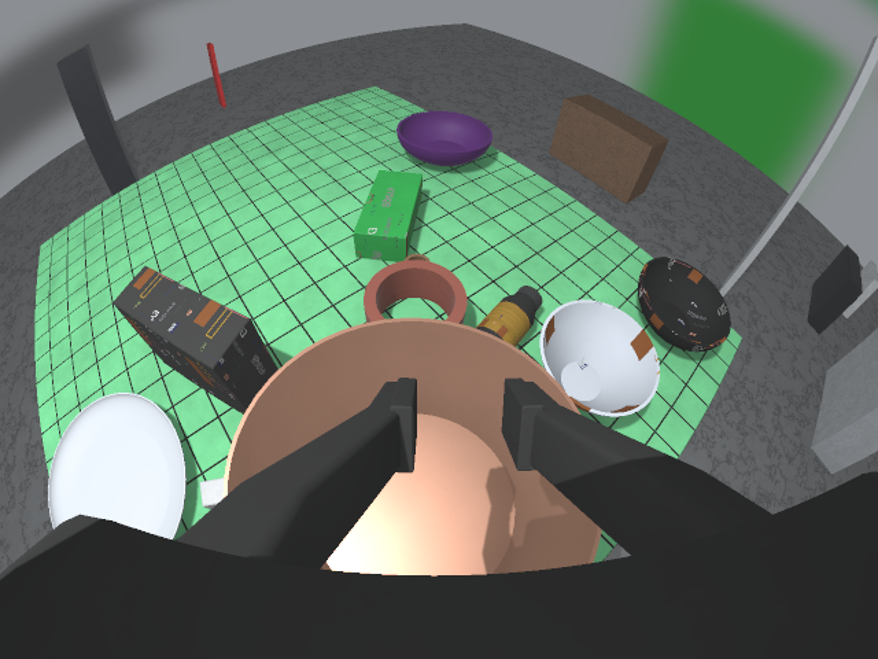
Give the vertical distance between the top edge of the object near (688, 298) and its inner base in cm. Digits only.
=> 4.6
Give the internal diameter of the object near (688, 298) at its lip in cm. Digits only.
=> 13.0
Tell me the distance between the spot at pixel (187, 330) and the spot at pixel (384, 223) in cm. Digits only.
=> 25.4
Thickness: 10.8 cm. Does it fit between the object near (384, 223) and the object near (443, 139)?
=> no
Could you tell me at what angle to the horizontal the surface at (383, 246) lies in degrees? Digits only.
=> 90
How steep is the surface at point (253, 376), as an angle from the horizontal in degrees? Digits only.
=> 90
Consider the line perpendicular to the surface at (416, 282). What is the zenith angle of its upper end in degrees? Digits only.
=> 90
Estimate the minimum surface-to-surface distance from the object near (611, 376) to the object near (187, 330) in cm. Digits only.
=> 23.4
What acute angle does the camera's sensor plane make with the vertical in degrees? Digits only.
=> 56
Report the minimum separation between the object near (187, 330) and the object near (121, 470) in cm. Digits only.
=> 4.3
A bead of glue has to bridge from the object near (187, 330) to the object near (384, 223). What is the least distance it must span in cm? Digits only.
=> 17.7
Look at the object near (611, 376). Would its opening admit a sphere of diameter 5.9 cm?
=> yes
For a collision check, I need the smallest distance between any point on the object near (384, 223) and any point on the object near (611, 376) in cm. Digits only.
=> 17.9
